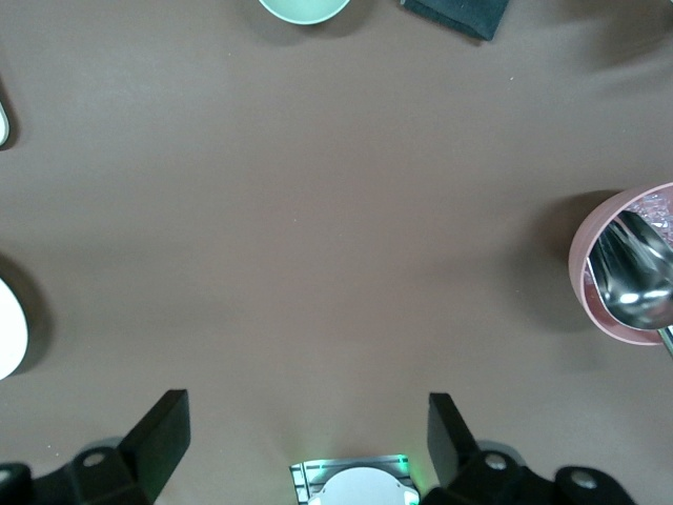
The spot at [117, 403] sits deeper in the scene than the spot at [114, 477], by 540 mm.
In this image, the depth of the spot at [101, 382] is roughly 627 mm.
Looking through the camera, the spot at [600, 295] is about 478 mm away.
